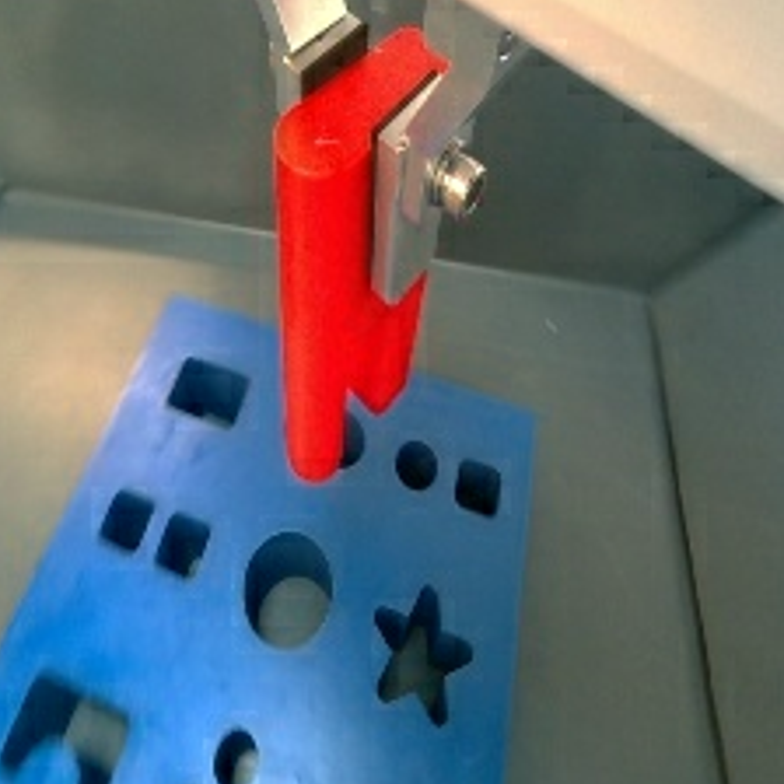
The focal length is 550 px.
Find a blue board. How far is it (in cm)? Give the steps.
Position in the image: (155, 645)
Edge pixels: (50, 545), (521, 585)
Size in pixels = sqrt((521 - 50)^2 + (585 - 545)^2) = 473 px
Actual size ≈ 23.4 cm
Distance = focal length * actual size / size in pixels = 550 * 23.4 / 473 = 27.2 cm
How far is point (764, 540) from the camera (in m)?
0.284
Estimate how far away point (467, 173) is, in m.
0.110
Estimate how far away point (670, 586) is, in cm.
30.9
